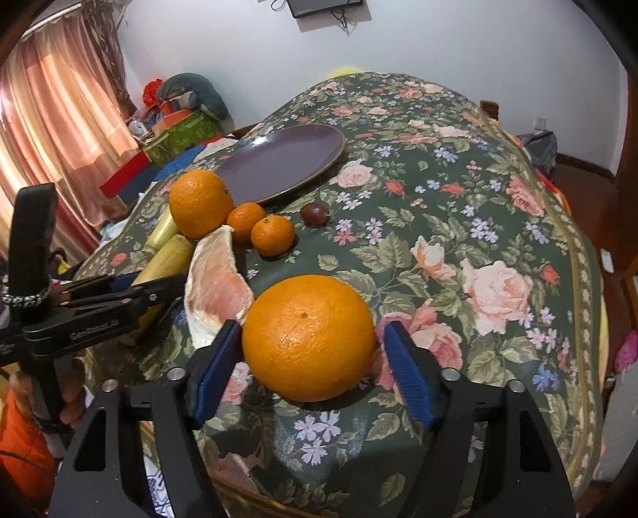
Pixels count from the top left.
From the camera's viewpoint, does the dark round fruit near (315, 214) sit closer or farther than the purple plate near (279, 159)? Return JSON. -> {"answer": "closer"}
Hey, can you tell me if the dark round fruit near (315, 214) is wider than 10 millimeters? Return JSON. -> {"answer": true}
